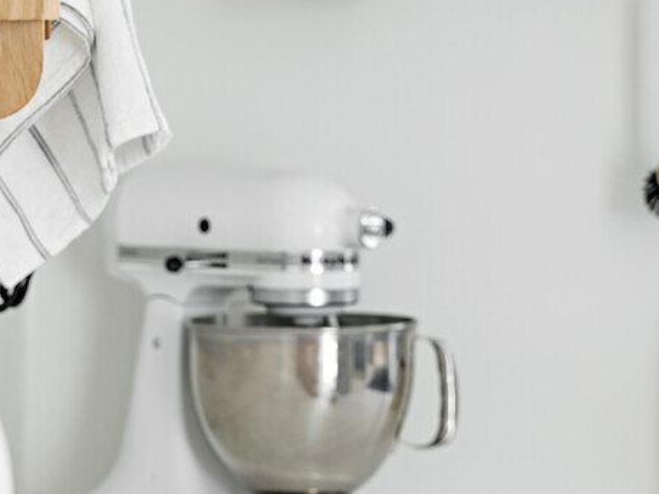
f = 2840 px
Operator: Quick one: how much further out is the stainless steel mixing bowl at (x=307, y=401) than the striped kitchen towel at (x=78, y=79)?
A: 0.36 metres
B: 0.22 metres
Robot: A
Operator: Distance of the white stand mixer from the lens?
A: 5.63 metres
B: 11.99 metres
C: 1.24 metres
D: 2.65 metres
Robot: D
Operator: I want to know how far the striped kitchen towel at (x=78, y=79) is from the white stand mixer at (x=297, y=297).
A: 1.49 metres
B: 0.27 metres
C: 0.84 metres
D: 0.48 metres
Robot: D
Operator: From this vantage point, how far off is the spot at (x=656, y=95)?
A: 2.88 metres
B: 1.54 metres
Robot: A
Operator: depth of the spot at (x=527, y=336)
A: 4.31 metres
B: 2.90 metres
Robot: B
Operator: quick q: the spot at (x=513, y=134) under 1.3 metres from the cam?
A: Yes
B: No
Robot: B
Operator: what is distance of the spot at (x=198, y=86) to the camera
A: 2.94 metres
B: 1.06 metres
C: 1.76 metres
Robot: A
